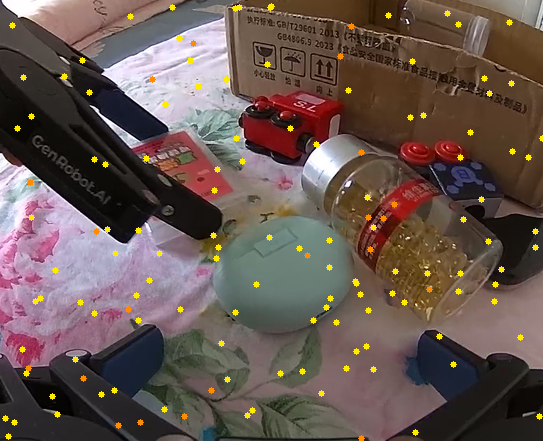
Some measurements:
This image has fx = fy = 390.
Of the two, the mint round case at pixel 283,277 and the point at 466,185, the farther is the point at 466,185.
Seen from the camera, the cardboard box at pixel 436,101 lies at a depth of 20.3 centimeters.
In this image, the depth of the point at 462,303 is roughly 14.6 centimeters.
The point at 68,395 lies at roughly 7.2 centimeters from the camera.
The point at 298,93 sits 25.1 centimeters from the camera.
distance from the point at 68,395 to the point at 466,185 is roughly 18.7 centimeters
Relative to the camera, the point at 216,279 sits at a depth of 15.5 centimeters.
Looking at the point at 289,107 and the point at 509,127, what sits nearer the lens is the point at 509,127.
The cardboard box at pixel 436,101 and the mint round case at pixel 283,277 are 13.8 centimeters apart.
